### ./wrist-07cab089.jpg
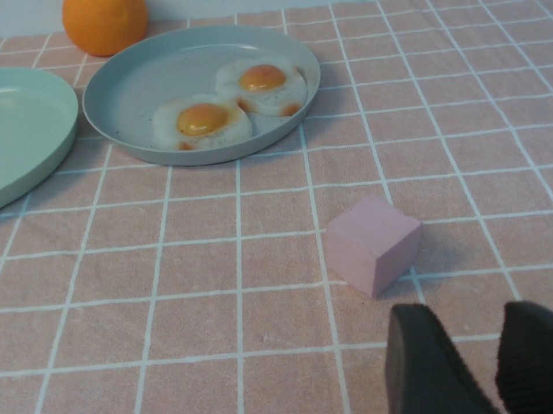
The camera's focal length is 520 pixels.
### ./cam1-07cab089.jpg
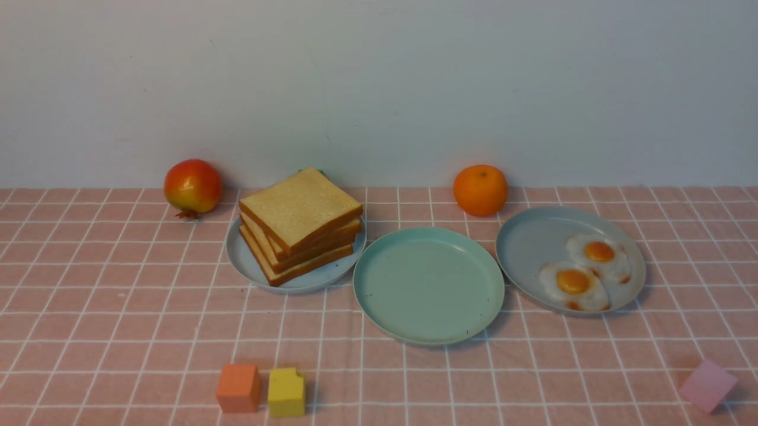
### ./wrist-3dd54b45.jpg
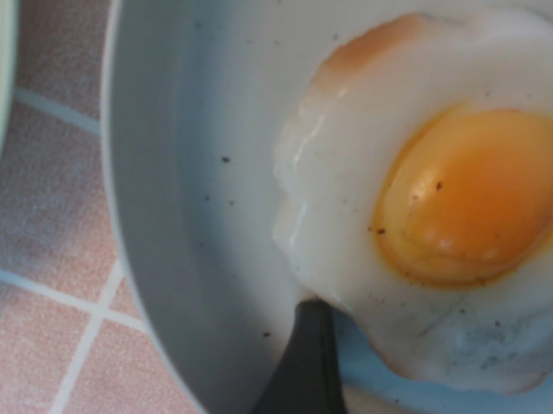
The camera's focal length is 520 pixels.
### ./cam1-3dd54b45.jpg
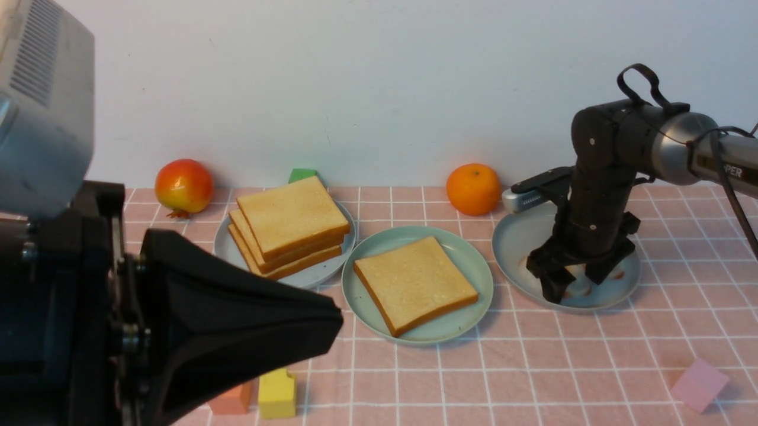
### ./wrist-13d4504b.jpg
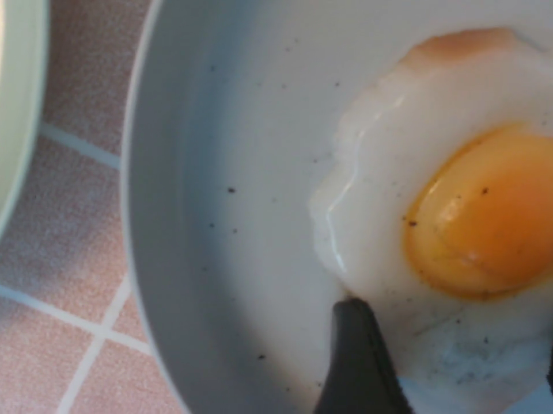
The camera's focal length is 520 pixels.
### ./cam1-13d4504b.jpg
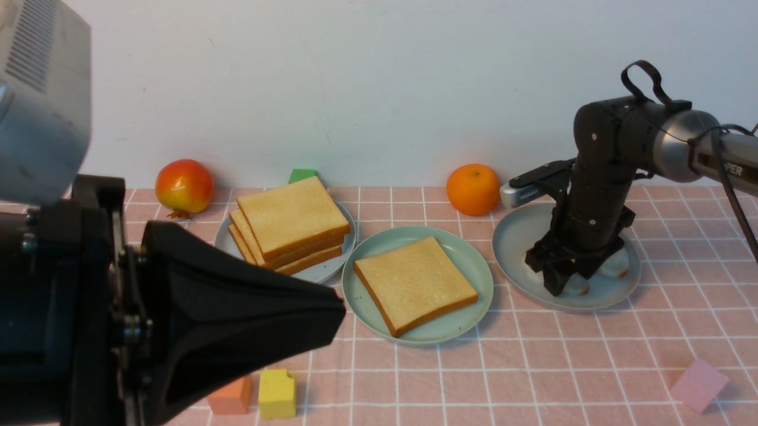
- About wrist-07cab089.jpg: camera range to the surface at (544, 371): 9.5 cm
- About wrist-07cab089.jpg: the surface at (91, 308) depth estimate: 28.0 cm
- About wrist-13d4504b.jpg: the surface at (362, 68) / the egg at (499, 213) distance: 4.1 cm
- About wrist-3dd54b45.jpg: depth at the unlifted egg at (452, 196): 10.8 cm
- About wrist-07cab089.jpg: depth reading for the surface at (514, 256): 28.8 cm
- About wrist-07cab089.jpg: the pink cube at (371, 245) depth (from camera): 25.4 cm
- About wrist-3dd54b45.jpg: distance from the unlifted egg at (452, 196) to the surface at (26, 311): 9.7 cm
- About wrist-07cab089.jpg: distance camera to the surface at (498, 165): 34.4 cm
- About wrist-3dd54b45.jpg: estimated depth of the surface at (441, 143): 10.7 cm
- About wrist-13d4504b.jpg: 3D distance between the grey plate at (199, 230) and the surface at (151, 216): 1.2 cm
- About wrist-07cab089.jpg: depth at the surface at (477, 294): 27.1 cm
